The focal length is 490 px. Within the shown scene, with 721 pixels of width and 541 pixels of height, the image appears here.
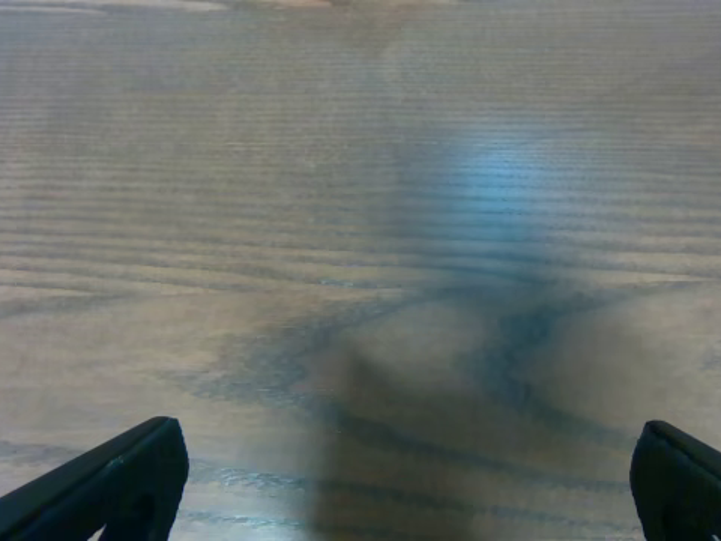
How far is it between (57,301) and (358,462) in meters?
0.150

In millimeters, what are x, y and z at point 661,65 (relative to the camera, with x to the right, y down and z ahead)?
(160, -109, 244)

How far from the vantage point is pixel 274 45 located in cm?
27.5

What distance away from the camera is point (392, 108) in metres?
0.249

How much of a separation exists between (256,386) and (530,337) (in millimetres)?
113

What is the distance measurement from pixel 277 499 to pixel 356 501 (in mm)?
29

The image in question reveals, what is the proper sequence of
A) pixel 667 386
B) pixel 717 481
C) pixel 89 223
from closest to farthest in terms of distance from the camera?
pixel 717 481
pixel 667 386
pixel 89 223

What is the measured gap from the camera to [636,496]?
0.296 feet

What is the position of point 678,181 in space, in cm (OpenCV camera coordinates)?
(15.0, -4.2, 21.6)

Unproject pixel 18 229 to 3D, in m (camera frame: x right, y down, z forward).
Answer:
(-0.160, -0.019, 0.243)

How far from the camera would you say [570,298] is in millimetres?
200

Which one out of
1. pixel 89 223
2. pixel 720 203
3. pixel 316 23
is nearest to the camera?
pixel 720 203

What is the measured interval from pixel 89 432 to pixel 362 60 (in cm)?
21.7

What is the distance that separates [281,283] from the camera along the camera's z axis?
217 mm

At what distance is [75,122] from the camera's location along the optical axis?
0.266m

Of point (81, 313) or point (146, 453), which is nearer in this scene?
point (146, 453)

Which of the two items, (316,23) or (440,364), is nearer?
(440,364)

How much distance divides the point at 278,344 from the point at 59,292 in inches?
4.07

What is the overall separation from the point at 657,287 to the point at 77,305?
0.251m

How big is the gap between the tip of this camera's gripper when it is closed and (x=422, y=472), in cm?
9.6

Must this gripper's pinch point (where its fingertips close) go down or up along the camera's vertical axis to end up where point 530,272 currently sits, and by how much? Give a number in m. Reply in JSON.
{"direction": "up", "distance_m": 0.033}

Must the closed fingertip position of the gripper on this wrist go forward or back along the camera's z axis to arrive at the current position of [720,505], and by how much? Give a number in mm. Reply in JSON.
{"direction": "back", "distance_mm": 30}

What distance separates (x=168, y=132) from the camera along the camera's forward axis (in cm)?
25.7

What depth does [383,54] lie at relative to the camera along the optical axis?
265mm

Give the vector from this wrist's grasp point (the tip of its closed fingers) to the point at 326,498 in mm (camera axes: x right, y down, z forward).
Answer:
(-20, 50, 86)

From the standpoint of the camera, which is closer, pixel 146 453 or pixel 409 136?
pixel 146 453

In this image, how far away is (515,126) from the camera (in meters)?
0.237
